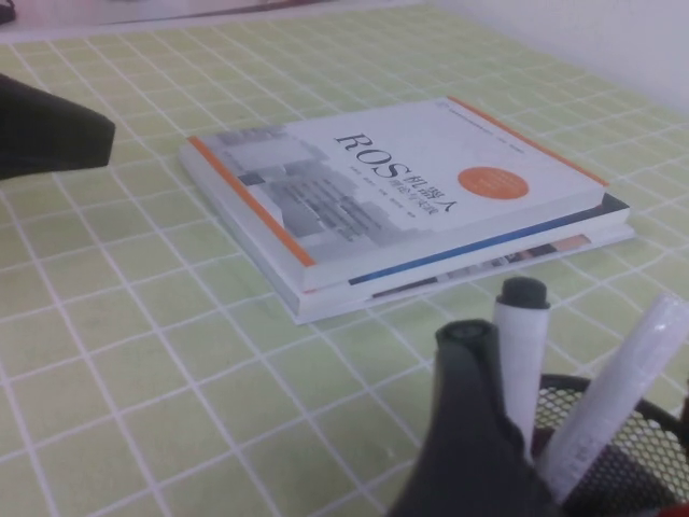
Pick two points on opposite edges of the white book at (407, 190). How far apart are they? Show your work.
True size ≈ 27.4 cm
Endpoints: (224, 219), (573, 164)
Size in pixels = √((573 − 224)² + (219 − 164)²) = 353 px
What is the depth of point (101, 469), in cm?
29.5
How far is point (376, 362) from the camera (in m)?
0.365
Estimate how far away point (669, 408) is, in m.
0.358
